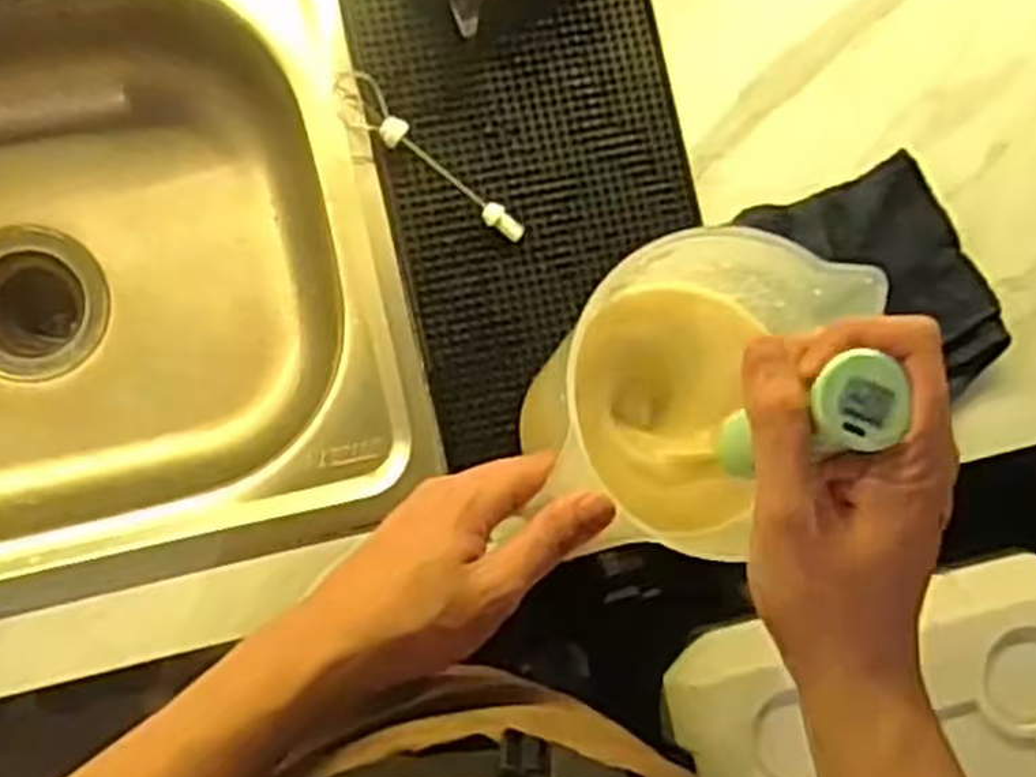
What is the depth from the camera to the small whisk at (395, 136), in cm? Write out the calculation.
Edge pixels: (338, 75), (514, 245)
Real span across the line of sight ≈ 15.0 cm
Span in pixels = sqrt((514 - 338)^2 + (245 - 75)^2) = 245 px
Focal length ≈ 1060 px
Depth = focal length * real span / span in pixels = 1060 * 15.0 / 245 = 64.9 cm
